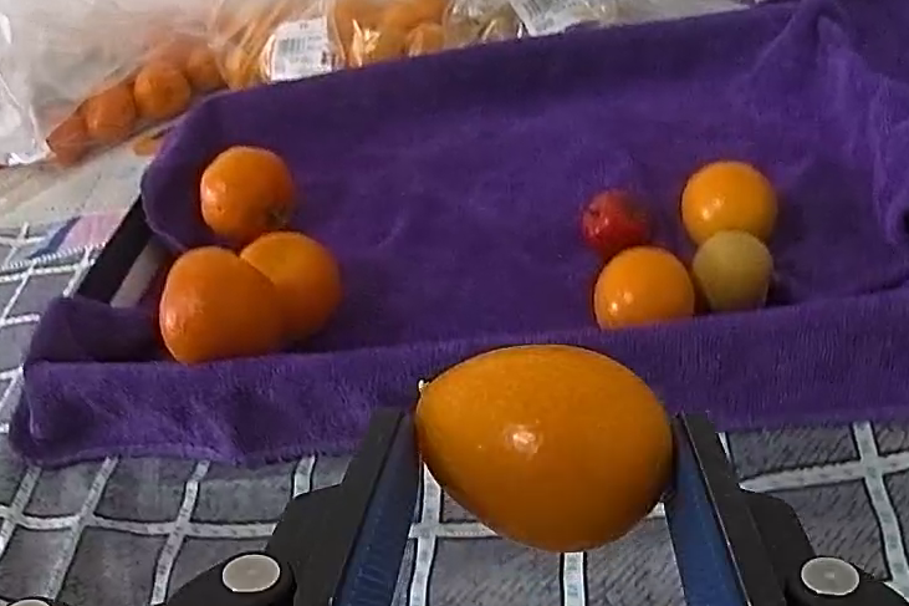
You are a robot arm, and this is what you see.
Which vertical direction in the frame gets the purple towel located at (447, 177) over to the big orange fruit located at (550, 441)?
down
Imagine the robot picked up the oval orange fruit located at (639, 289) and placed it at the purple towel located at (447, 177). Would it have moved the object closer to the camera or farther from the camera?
farther
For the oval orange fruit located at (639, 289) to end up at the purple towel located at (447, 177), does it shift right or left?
left
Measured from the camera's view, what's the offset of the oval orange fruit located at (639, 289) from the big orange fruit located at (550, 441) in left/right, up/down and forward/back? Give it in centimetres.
right 2.8, up 1.2, forward 12.7
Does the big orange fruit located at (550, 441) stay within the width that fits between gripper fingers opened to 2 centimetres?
No.
